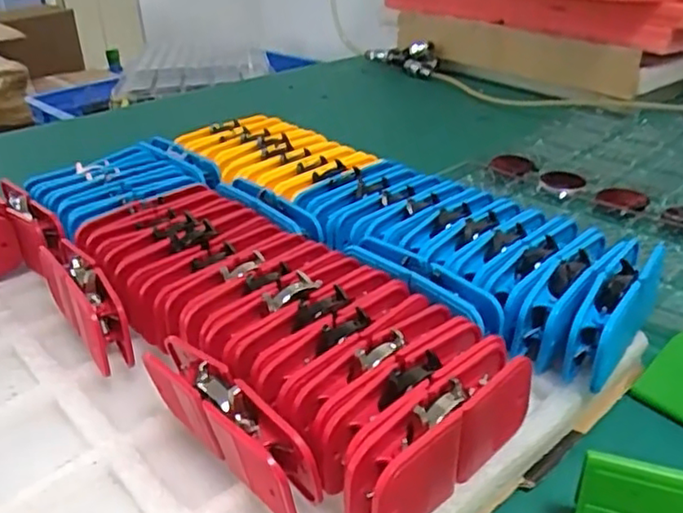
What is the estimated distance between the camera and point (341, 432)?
0.28 metres

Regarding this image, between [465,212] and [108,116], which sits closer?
[465,212]

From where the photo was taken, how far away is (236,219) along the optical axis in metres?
0.44

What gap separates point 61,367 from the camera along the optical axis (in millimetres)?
381

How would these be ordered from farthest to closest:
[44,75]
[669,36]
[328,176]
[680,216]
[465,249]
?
[44,75], [669,36], [680,216], [328,176], [465,249]

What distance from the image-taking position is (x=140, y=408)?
1.141 ft

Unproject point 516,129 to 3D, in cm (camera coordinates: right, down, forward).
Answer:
(20.8, -15.1, 78.5)

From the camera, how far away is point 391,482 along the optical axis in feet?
0.82

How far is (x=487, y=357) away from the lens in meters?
0.31

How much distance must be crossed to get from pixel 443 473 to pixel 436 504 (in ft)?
0.05

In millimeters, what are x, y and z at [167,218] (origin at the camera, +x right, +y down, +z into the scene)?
(-119, -26, 438)

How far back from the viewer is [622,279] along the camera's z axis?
1.189 ft

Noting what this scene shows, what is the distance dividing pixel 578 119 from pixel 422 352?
0.57 meters

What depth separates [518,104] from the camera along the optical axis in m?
0.85

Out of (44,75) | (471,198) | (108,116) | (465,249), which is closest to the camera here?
(465,249)

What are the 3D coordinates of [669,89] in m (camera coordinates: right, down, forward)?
(0.418, -0.213, 0.851)

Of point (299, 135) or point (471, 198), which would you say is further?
point (299, 135)

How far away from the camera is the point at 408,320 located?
0.34 metres

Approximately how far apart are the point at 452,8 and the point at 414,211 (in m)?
0.64

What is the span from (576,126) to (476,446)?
23.01 inches

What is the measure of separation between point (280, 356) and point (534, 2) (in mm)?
753

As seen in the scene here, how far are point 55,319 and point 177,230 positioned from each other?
0.10m

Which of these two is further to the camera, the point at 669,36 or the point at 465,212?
the point at 669,36
